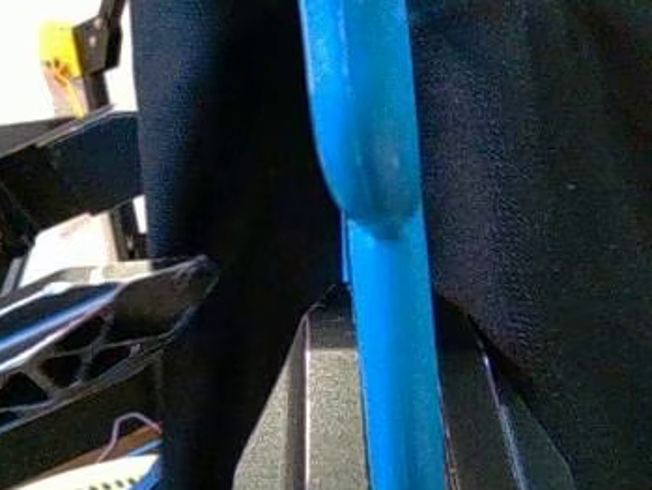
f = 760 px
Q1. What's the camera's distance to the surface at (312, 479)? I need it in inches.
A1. approximately 2.6 in

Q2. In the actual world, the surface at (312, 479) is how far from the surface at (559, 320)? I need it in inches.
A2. approximately 1.8 in

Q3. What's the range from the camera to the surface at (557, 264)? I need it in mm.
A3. approximately 99 mm

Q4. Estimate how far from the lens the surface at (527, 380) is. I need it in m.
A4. approximately 0.092 m

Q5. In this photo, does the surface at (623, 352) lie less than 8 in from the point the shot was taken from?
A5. yep

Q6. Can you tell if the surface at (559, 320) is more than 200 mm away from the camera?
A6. nope

